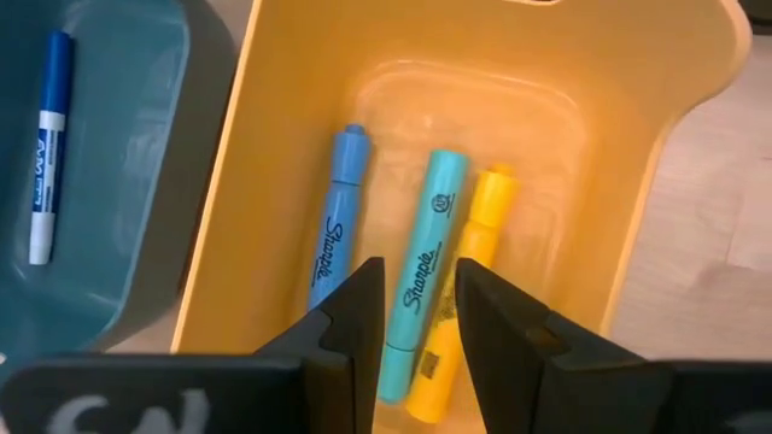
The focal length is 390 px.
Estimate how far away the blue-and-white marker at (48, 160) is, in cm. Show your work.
Real span ≈ 13.3 cm
Edge pixels: (38, 264), (62, 32)
Span in pixels = √((62 − 38)² + (264 − 32)²) = 233 px
Depth = focal length × real span / span in pixels = 390 × 13.3 / 233 = 22.3 cm
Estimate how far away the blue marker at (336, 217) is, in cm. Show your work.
Real span ≈ 1.6 cm
Edge pixels: (322, 215), (357, 221)
Span in pixels = √((357 − 322)² + (221 − 215)²) = 36 px
Depth = focal length × real span / span in pixels = 390 × 1.6 / 36 = 17.3 cm
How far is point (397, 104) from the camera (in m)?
0.186
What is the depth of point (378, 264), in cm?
9.8
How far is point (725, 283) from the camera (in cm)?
16.6
